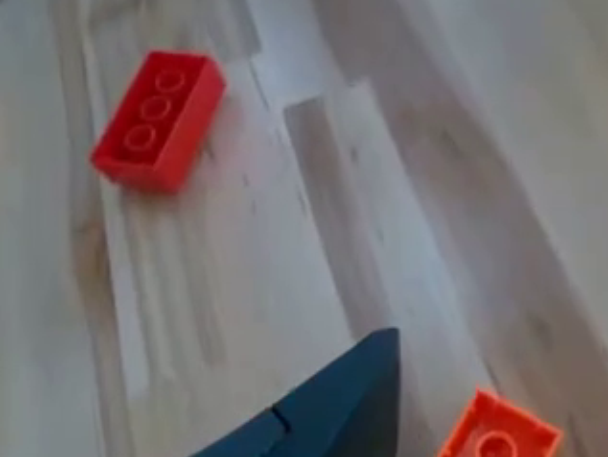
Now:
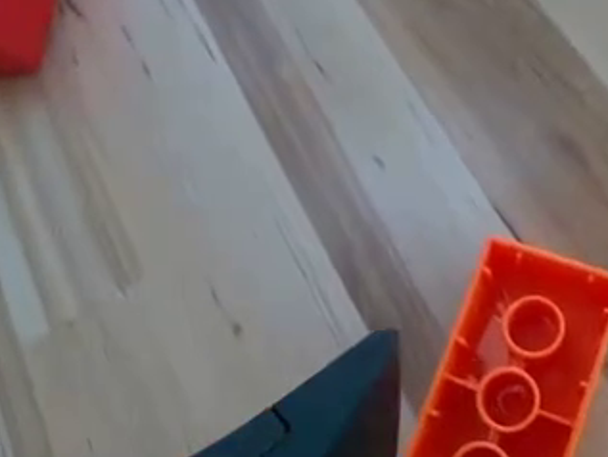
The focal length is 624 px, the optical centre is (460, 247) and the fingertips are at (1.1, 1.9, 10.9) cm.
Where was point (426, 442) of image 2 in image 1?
out of view
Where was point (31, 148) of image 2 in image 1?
[159, 245]
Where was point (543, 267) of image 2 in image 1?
[508, 414]
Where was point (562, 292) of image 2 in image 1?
[518, 433]
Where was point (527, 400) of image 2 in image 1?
out of view
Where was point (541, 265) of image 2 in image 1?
[507, 413]
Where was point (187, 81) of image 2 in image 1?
[283, 224]
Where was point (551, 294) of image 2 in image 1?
[511, 433]
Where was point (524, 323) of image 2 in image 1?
[490, 449]
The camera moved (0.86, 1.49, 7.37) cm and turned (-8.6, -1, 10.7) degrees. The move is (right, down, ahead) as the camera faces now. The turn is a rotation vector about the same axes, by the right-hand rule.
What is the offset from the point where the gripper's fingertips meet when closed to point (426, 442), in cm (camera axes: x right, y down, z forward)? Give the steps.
In image 1: out of view, so can't triangulate
Estimated depth ≈ 12.7 cm
Right of the camera = (x - centre x) × depth / focal length = (426 - 460) × 12.7 / 624 = -0.7 cm
Down from the camera = (y - centre y) × depth / focal length = (442 - 247) × 12.7 / 624 = 4.0 cm
Offset = (right, down, depth) - fingertips = (-0.7, 4.0, 12.7) - (1.1, 1.9, 10.9) = (-1.8, 2.1, 1.8) cm
Would closing now pinch that exact spot? no
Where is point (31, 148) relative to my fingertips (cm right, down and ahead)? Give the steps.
In image 1: (159, 245)
Lens distortion: small
With the camera's turn undone = (159, 245) rotated by (8.6, 1, -10.7) degrees = (167, 207)
Disparity in x = 167 - 31 = 136 px
Pixels from centre = 167 - 460 = -293 px
Depth = (focal length × move right - pixels from centre × move ahead) / disparity = (624 × 0.86 - (-293) × 7.37) / 136 = (536.64 - (-2159.41)) / 136 = 2696.05 / 136 = 19.8 cm
Right of the camera ≈ -13.8 cm
Down from the camera ≈ -3.2 cm
Offset = (right, down, depth) - fingertips = (-13.8, -3.2, 19.8) - (1.1, 1.9, 10.9) = (-14.9, -5.1, 8.9) cm
Would closing now pinch that exact spot? no
